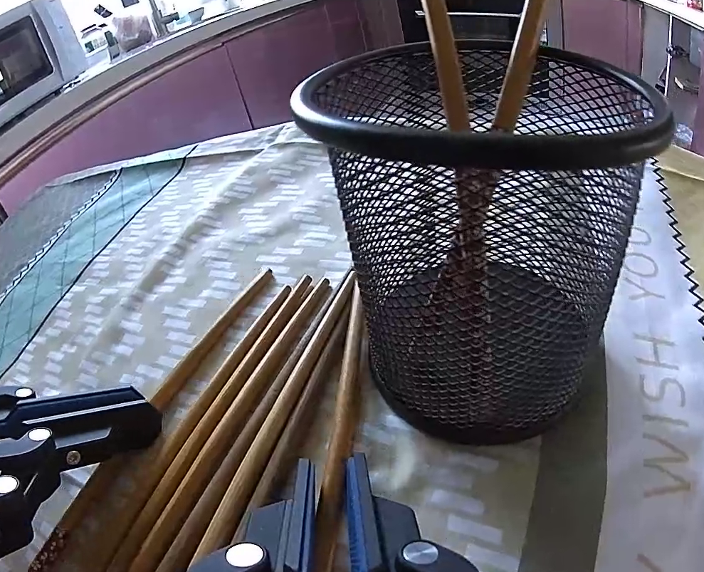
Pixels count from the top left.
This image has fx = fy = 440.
(1) Point x=160, y=459 or point x=320, y=197: which one is farther away from the camera?
Solution: Point x=320, y=197
(2) depth of point x=351, y=103
Give it in centimetres.
Solution: Approx. 12 cm
(3) How far does the camera sit from point x=638, y=504 in centimetres?
Solution: Approx. 10 cm
(4) Tell me how far into the scene point x=105, y=434 sits, measured from the camera. Give it in centimetres.
Solution: Approx. 12 cm
